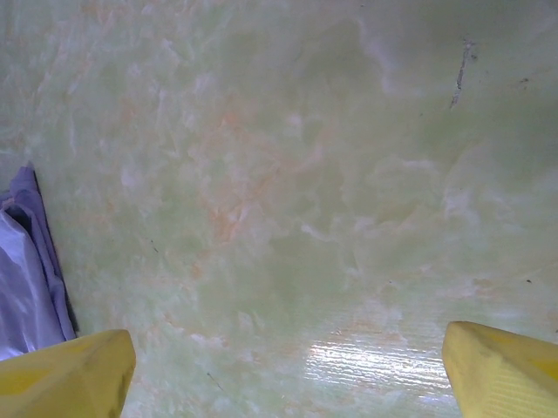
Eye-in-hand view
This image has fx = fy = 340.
* **direct distance the thin dark scratch at (459, 74)–point (91, 77):** 0.302 meters
* **the lavender t-shirt at (25, 279) vs the thin dark scratch at (459, 74) closest:** The thin dark scratch
* **point (214, 316) vs point (98, 300) nearer:** Point (214, 316)
* **distance from camera to point (91, 77):** 0.305 meters
* **depth reading for point (64, 146):** 0.351 meters
* **camera depth of point (311, 242):** 0.199 meters
* **point (370, 379) depth (from camera):** 0.190 meters
* **the lavender t-shirt at (25, 279) distance from point (370, 379):** 0.425 meters
